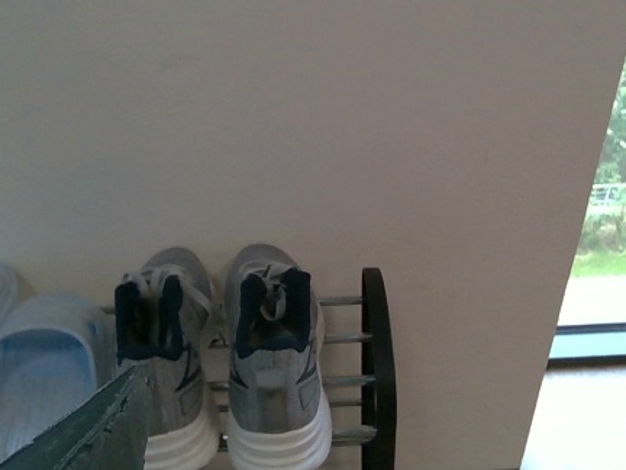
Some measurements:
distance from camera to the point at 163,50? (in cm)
52.1 cm
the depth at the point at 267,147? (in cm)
57.1 cm
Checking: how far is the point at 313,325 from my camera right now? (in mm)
529 mm
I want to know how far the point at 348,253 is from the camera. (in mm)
633 mm
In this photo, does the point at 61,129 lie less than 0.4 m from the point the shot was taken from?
no
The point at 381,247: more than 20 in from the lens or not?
yes
